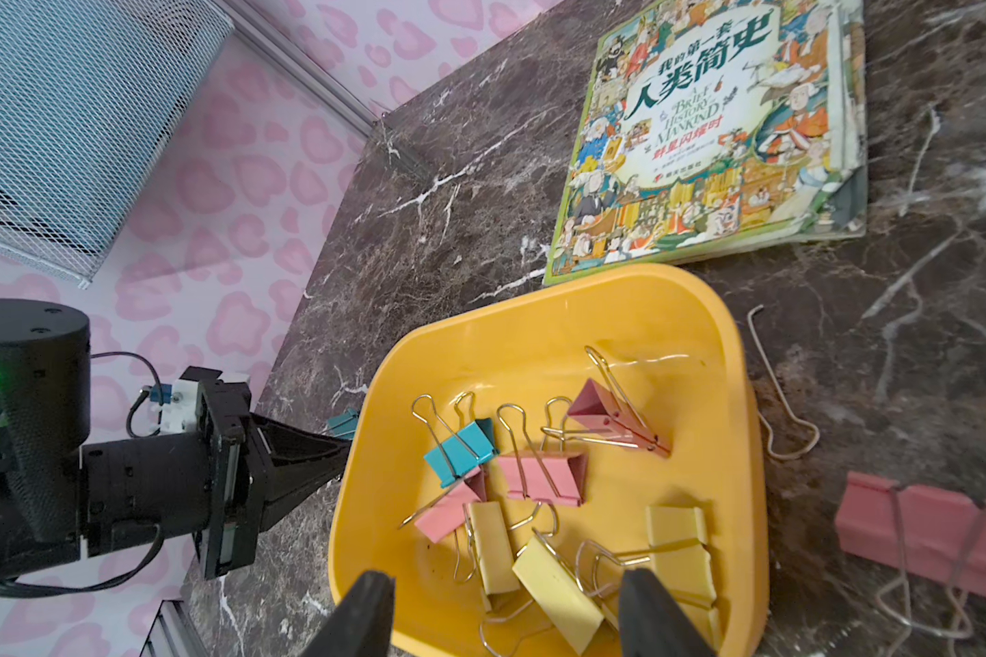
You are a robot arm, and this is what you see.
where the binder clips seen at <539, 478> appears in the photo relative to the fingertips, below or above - Above
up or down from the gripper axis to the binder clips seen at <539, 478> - Down
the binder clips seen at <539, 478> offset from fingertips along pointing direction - 13.7 centimetres
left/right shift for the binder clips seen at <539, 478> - Right by 2.2 centimetres
